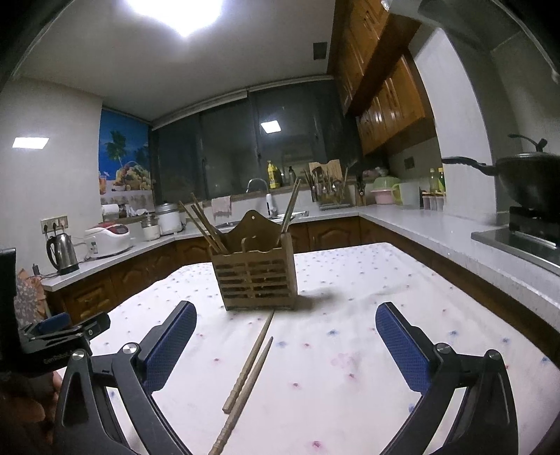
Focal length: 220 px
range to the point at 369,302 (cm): 35
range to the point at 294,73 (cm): 177
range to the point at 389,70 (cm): 84
